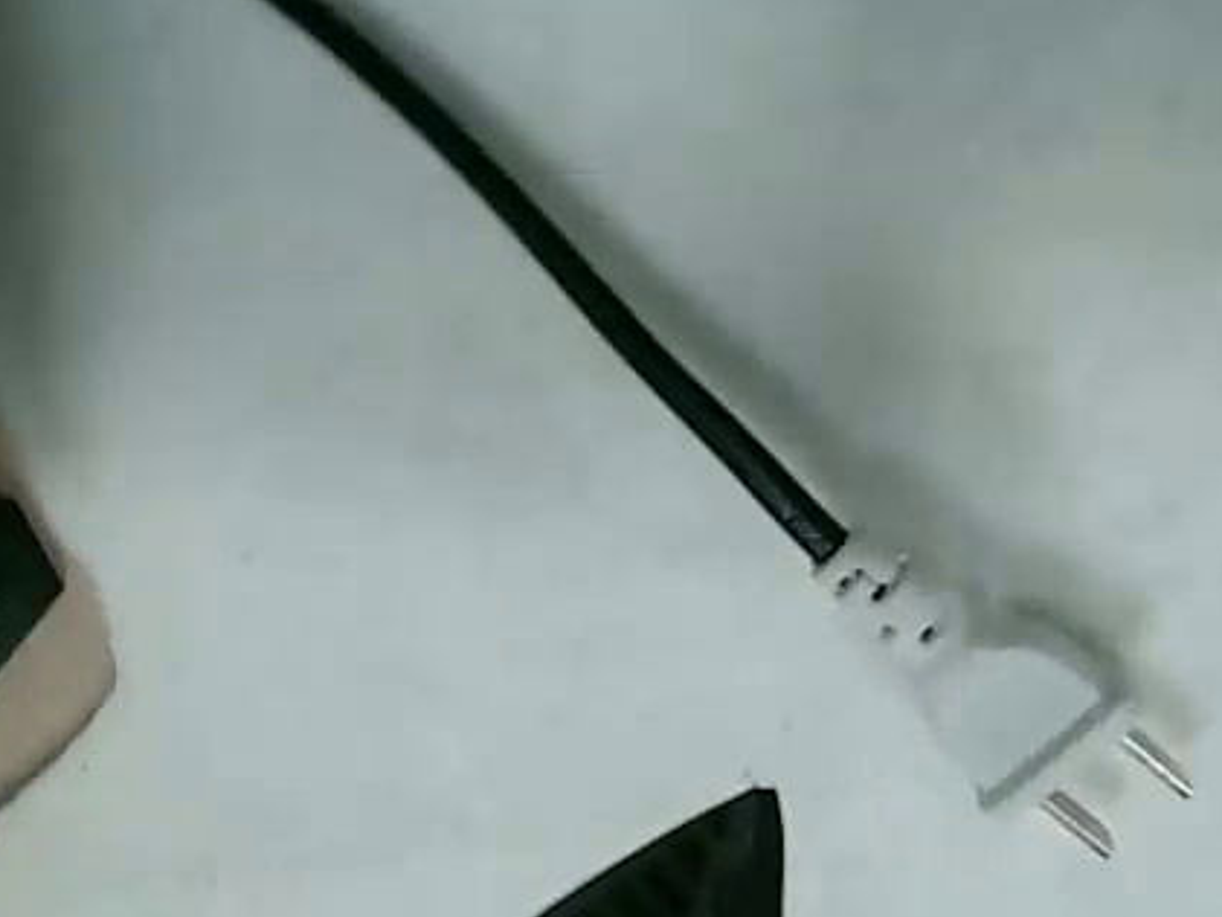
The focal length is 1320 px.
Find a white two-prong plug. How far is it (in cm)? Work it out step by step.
Position in the image: (1011, 695)
Opposite edges: (936, 729), (1062, 636)
Apparent size = sqrt((1062 - 936)^2 + (729 - 636)^2) = 157 px
Physical size ≈ 2.0 cm
Depth = focal length * physical size / apparent size = 1320 * 2.0 / 157 = 16.8 cm
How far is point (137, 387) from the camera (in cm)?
14.9
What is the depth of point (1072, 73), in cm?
13.6
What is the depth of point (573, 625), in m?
0.16
